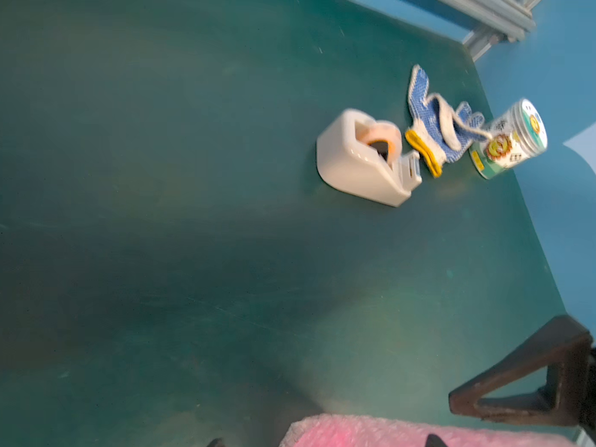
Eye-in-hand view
in-plane offset from the gripper's centerline to the beige tape dispenser at pixel (359, 169)	3 centimetres right, 4 centimetres up
